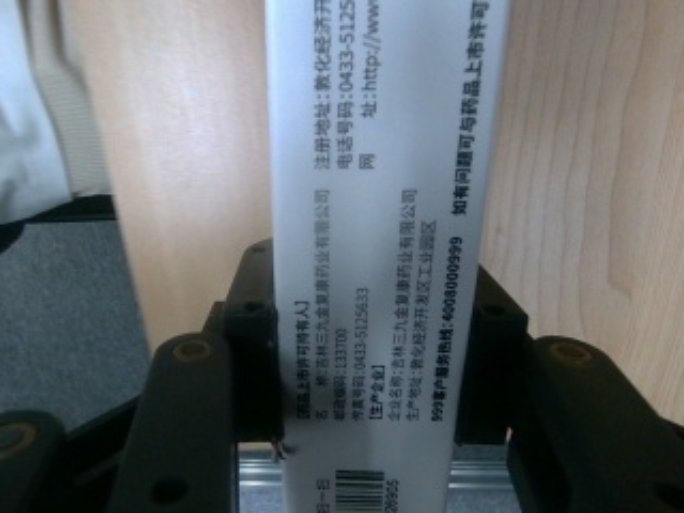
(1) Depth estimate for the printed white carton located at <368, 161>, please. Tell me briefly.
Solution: Approximately 2.5 in.
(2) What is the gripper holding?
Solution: A white box with Chinese print
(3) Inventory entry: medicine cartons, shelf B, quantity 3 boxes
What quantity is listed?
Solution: The listed quantity is 3 boxes.
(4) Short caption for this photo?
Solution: Gripper around a printed white box
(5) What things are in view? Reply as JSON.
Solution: ["white box with Chinese text", "black gripper", "light wood surface", "light-coloured fabric", "grey carpet-like floor"]
